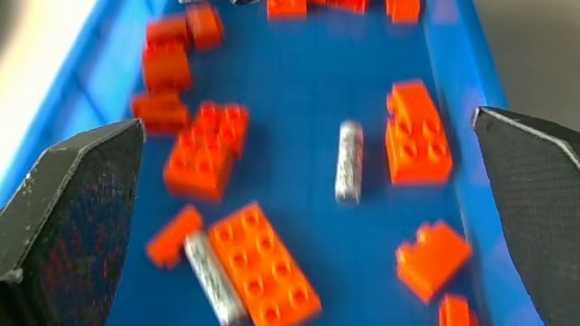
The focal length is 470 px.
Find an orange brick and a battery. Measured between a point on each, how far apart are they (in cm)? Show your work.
Orange brick: pixel (276, 293), depth ≈ 21.6 cm
Battery: pixel (226, 303), depth ≈ 21.3 cm
Gap in the image plane ≈ 2.3 cm
Depth gap = 21.6 − 21.3 = 0.3 cm
Distance = √(gap in the image plane² + depth gap²) = √(2.3² + 0.3²) = 2.3 cm
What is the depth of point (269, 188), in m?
0.264
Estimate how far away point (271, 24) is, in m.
0.351
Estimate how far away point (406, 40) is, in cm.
32.9
